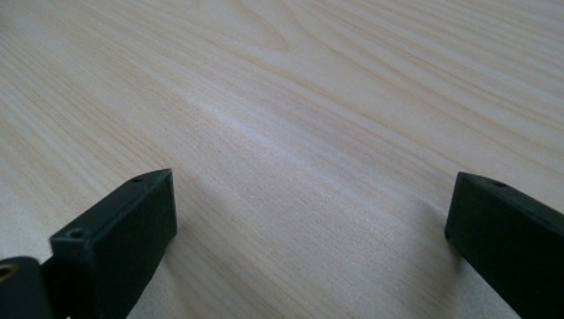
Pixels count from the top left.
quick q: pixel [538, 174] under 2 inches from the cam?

no

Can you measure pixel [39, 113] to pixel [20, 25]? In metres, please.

roughly 0.063 metres

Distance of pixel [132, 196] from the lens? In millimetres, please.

I'd estimate 65 millimetres.

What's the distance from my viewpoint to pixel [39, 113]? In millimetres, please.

120 millimetres or so.

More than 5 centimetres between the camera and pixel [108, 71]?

yes

